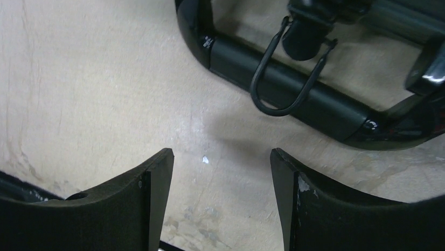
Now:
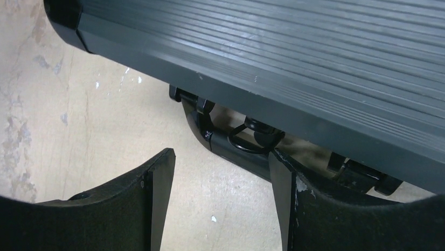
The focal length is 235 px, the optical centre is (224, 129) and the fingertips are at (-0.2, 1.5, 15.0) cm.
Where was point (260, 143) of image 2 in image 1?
[289, 52]
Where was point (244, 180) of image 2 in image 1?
[252, 112]
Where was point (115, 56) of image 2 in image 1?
out of view
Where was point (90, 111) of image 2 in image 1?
[29, 10]
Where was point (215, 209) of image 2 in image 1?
[208, 148]
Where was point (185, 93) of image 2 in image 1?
out of view
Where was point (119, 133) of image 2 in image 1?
[75, 44]
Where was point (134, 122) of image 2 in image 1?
[96, 28]
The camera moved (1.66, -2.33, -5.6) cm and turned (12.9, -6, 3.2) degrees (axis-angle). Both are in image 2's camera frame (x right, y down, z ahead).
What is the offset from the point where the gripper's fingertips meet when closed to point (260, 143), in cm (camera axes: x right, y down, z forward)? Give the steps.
In image 1: (289, 52)
Lens distortion: small
With the camera's turn undone = (289, 52) rotated by (-12.9, 6, -3.2) degrees = (310, 102)
Parallax in x = 310 - 260 = 50 px
Pixels from centre = 310 - 224 = 86 px
Depth = (focal length * move right - pixels from centre * move ahead) / parallax = (235 * 1.66 - 86 * (-5.6)) / 50 = (390.1 - (-481.6)) / 50 = 871.7 / 50 = 17.4 cm
Right of the camera = (x - centre x) * depth / focal length = (260 - 224) * 17.4 / 235 = 2.7 cm
Down from the camera = (y - centre y) * depth / focal length = (143 - 129) * 17.4 / 235 = 1.0 cm
Offset = (right, down, depth) - fingertips = (2.7, 1.0, 17.4) - (-0.2, 1.5, 15.0) = (2.9, -0.5, 2.4) cm
Between the fingers? no
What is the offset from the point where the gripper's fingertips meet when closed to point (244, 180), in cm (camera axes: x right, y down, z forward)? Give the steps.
In image 1: (252, 112)
Lens distortion: small
With the camera's turn undone = (252, 112) rotated by (-12.9, 6, -3.2) degrees = (278, 163)
Parallax in x = 278 - 244 = 34 px
Pixels from centre = 278 - 224 = 54 px
Depth = (focal length * move right - pixels from centre * move ahead) / parallax = (235 * 1.66 - 54 * (-5.6)) / 34 = (390.1 - (-302.4)) / 34 = 692.5 / 34 = 20.4 cm
Right of the camera = (x - centre x) * depth / focal length = (244 - 224) * 20.4 / 235 = 1.7 cm
Down from the camera = (y - centre y) * depth / focal length = (180 - 129) * 20.4 / 235 = 4.4 cm
Offset = (right, down, depth) - fingertips = (1.7, 4.4, 20.4) - (-0.2, 1.5, 15.0) = (1.9, 2.9, 5.4) cm
Between the fingers? no
